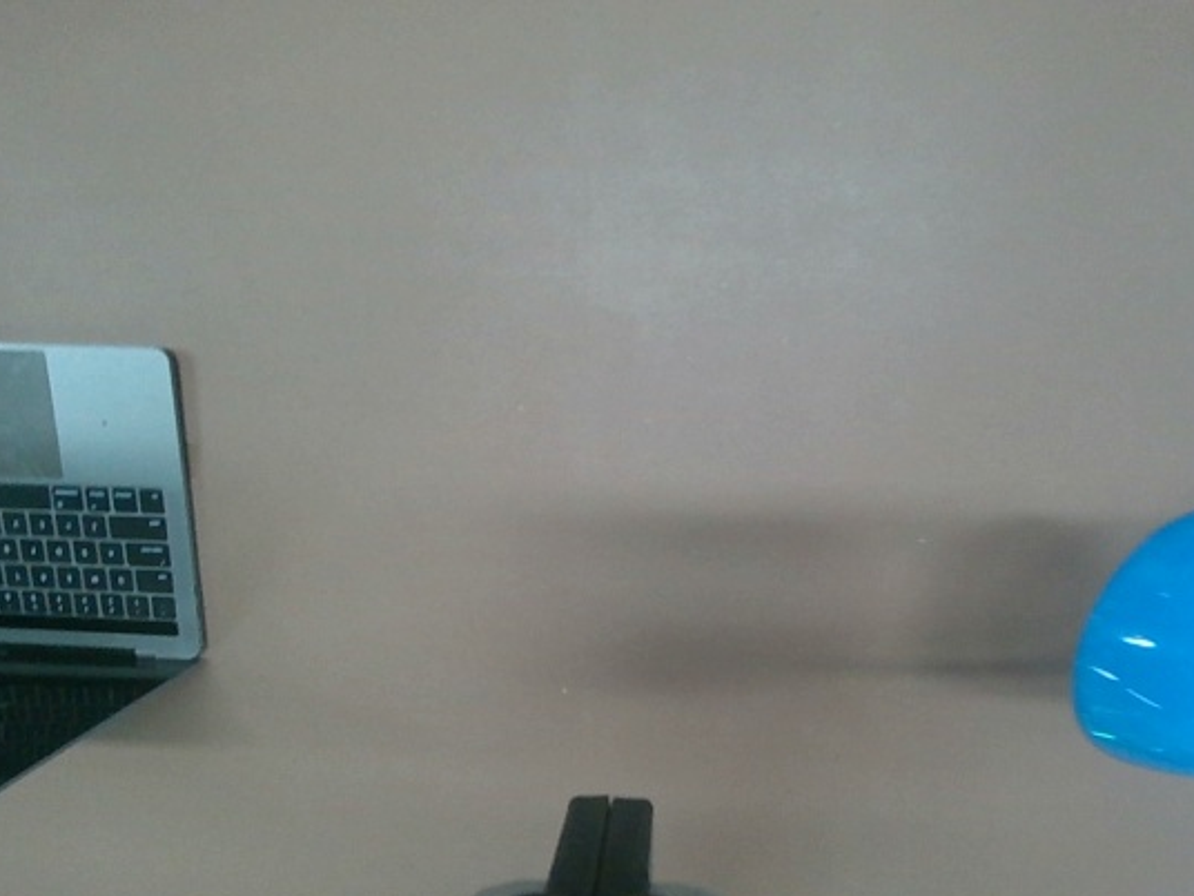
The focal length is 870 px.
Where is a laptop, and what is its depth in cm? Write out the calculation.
Pixel: (74, 536)
Endpoints: (79, 346), (79, 734)
Span in pixels = 734 - 346 = 388 px
Actual span ≈ 24.6 cm
Depth = focal length * actual span / span in pixels = 870 * 24.6 / 388 = 55.2 cm
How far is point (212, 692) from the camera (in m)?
0.605
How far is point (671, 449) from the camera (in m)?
0.547
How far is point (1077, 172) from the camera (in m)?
0.497
